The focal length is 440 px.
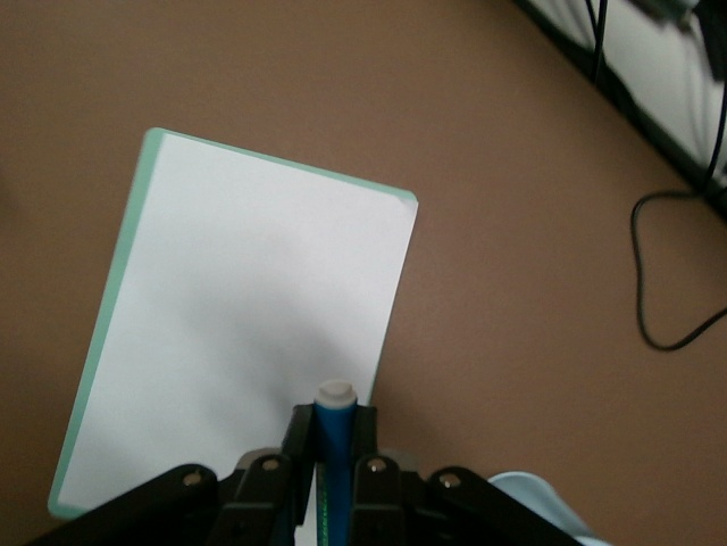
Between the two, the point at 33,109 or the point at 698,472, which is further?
the point at 698,472

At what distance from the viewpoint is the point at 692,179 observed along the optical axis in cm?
37.2

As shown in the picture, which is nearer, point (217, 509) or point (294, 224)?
point (217, 509)

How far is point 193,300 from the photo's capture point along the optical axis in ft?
1.118

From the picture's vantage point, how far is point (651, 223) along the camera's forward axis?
36.5 cm

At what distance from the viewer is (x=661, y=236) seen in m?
0.365

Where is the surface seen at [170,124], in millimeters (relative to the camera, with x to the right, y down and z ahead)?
(-154, -118, 344)

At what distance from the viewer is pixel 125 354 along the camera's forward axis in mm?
337

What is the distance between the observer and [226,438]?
1.111 feet

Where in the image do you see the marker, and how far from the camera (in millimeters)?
(336, 439), 150 millimeters

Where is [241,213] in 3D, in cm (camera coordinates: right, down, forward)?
(-9.8, -4.8, 34.5)

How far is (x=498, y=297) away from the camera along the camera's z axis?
14.00 inches

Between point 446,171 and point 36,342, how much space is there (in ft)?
1.138

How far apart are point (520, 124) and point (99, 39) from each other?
0.343 meters

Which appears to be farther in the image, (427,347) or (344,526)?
(427,347)

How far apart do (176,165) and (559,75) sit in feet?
1.053

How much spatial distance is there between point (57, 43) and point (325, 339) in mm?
312

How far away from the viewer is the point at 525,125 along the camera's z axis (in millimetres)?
361
